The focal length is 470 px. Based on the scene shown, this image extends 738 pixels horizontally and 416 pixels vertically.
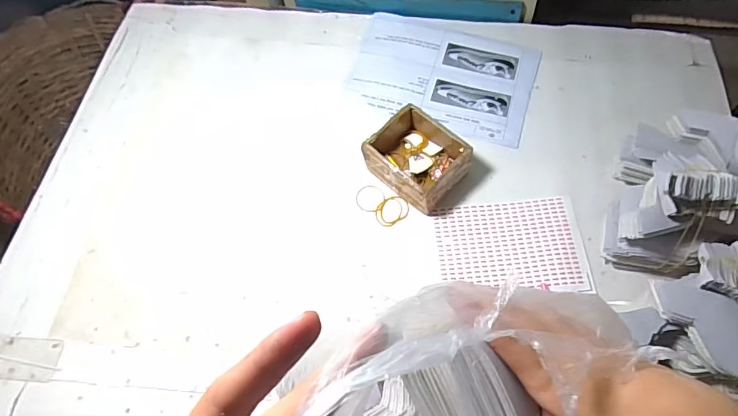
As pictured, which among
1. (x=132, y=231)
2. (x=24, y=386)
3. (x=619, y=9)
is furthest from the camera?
(x=619, y=9)

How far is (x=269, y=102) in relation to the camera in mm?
789

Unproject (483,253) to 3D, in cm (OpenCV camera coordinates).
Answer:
(15.8, 6.2, 63.3)

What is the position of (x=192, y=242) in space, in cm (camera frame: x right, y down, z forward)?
(-24.2, 4.9, 67.0)

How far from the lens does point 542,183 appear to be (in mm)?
685

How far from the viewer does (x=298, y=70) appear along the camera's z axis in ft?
2.680

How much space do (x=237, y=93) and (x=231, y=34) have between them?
0.430 feet

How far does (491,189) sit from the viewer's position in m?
0.682

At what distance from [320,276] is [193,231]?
7.68 inches

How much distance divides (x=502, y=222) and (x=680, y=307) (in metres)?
0.247

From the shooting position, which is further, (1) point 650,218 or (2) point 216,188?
(2) point 216,188

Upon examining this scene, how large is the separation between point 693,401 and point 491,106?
563mm

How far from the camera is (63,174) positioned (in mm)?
731

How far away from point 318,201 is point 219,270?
164 mm

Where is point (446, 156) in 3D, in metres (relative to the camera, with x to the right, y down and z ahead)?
(0.116, -0.076, 0.698)

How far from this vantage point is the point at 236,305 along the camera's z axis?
0.617 m

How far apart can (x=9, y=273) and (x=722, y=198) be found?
2.891 feet

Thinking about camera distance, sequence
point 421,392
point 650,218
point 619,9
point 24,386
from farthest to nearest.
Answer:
point 619,9, point 24,386, point 650,218, point 421,392

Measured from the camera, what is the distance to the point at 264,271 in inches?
25.16

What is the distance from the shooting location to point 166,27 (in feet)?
2.825

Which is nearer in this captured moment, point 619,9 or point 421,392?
point 421,392

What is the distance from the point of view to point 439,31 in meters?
0.830

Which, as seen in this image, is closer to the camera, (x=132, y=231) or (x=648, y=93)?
(x=132, y=231)
